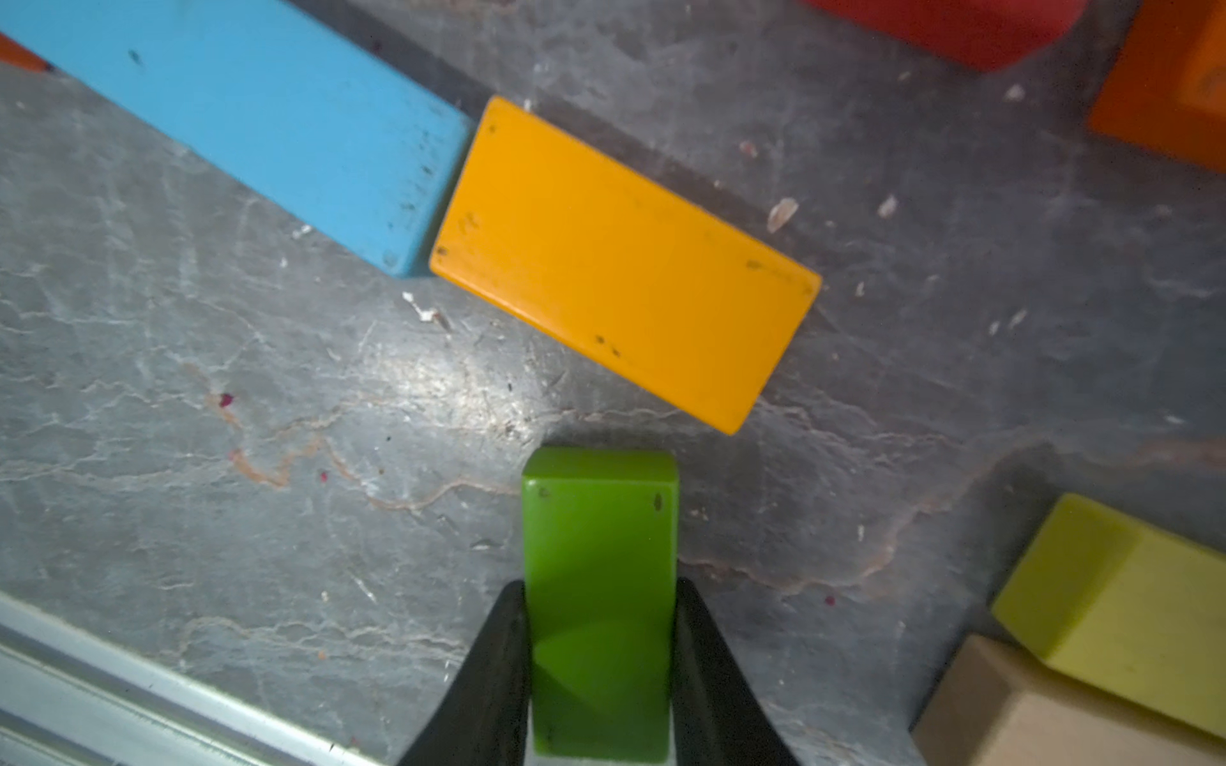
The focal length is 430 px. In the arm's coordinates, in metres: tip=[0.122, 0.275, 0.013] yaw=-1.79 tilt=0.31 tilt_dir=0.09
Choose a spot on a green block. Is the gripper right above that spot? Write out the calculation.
Green block: pixel (597, 496)
Spot straight below the gripper: (605, 616)
Offset right in the image ~ 0.000 m
Offset up in the image ~ 0.032 m
Image right, in the arm's axes = (cos(yaw), sin(yaw)) = (cos(-1.79), sin(-1.79)) = (-0.217, -0.976)
Image up, in the arm's axes = (-sin(yaw), cos(yaw)) = (0.976, -0.217)
Move = offset right * image right + offset up * image up = 0.000 * (-0.217, -0.976) + 0.032 * (0.976, -0.217) = (0.031, -0.007) m
Goal = tip + move = (0.122, 0.275) + (0.031, -0.007) = (0.153, 0.268) m
Distance to move = sqrt(0.031**2 + (-0.007)**2) = 0.032 m
Lined up (within 0.02 m)? 0.032 >= 0.02, so no
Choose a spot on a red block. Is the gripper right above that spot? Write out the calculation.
Red block: pixel (981, 33)
Spot straight below the gripper: (605, 616)
Offset right in the image ~ 0.058 m
Offset up in the image ~ 0.103 m
Image right, in the arm's axes = (cos(yaw), sin(yaw)) = (cos(-1.79), sin(-1.79)) = (-0.217, -0.976)
Image up, in the arm's axes = (-sin(yaw), cos(yaw)) = (0.976, -0.217)
Move = offset right * image right + offset up * image up = 0.058 * (-0.217, -0.976) + 0.103 * (0.976, -0.217) = (0.088, -0.079) m
Goal = tip + move = (0.122, 0.275) + (0.088, -0.079) = (0.210, 0.196) m
Distance to move = sqrt(0.088**2 + (-0.079)**2) = 0.118 m
Lined up (within 0.02 m)? 0.118 >= 0.02, so no
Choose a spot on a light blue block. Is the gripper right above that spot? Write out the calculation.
Light blue block: pixel (236, 75)
Spot straight below the gripper: (605, 616)
Offset right in the image ~ -0.062 m
Offset up in the image ~ 0.099 m
Image right, in the arm's axes = (cos(yaw), sin(yaw)) = (cos(-1.79), sin(-1.79)) = (-0.217, -0.976)
Image up, in the arm's axes = (-sin(yaw), cos(yaw)) = (0.976, -0.217)
Move = offset right * image right + offset up * image up = -0.062 * (-0.217, -0.976) + 0.099 * (0.976, -0.217) = (0.110, 0.039) m
Goal = tip + move = (0.122, 0.275) + (0.110, 0.039) = (0.232, 0.314) m
Distance to move = sqrt(0.110**2 + 0.039**2) = 0.117 m
Lined up (within 0.02 m)? 0.117 >= 0.02, so no
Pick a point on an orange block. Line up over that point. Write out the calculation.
Orange block: pixel (568, 240)
Spot straight below the gripper: (605, 616)
Offset right in the image ~ -0.005 m
Offset up in the image ~ 0.074 m
Image right, in the arm's axes = (cos(yaw), sin(yaw)) = (cos(-1.79), sin(-1.79)) = (-0.217, -0.976)
Image up, in the arm's axes = (-sin(yaw), cos(yaw)) = (0.976, -0.217)
Move = offset right * image right + offset up * image up = -0.005 * (-0.217, -0.976) + 0.074 * (0.976, -0.217) = (0.073, -0.011) m
Goal = tip + move = (0.122, 0.275) + (0.073, -0.011) = (0.195, 0.264) m
Distance to move = sqrt(0.073**2 + (-0.011)**2) = 0.074 m
Lined up before moving (within 0.02 m)? 0.074 >= 0.02, so no
